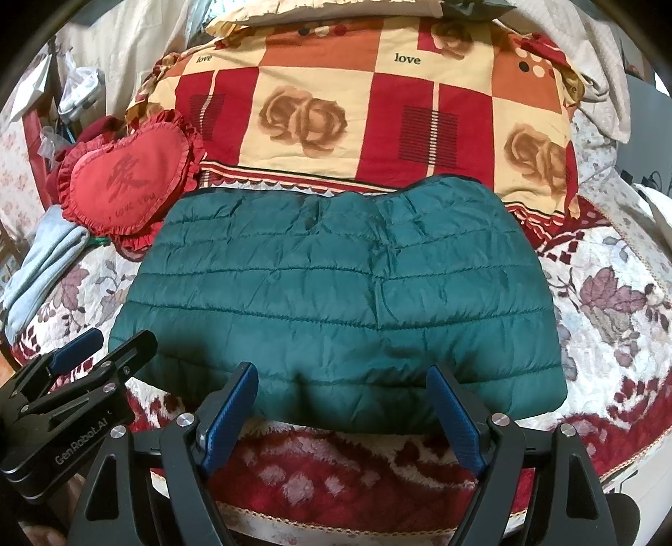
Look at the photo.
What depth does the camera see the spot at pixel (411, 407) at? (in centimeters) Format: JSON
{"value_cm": 15.6}
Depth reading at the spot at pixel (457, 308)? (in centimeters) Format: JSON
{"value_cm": 17.5}
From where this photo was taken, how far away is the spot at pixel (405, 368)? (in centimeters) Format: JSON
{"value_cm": 16.1}
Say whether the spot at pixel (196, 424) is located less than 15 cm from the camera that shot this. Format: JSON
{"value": true}
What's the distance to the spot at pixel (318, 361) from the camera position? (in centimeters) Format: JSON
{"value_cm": 16.5}
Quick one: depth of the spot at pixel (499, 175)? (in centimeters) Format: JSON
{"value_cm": 41.1}
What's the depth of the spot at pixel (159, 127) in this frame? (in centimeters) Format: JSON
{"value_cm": 45.0}
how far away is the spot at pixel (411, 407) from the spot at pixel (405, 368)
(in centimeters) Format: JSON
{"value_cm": 2.7}
